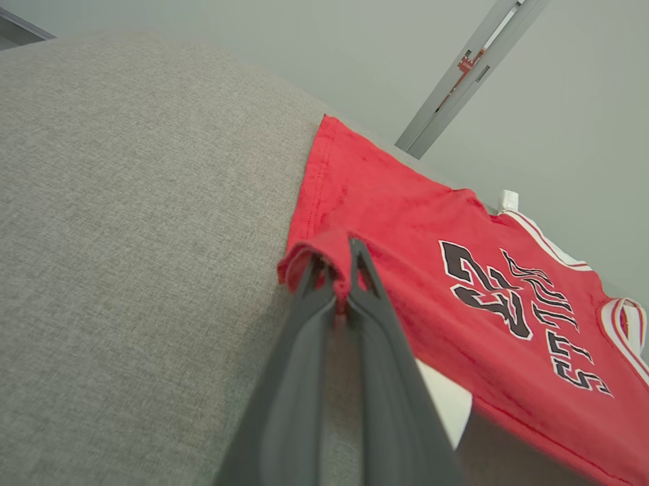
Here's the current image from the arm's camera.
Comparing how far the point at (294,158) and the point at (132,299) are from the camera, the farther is the point at (294,158).
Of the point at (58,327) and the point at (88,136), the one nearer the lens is the point at (58,327).
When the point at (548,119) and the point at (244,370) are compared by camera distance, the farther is the point at (548,119).
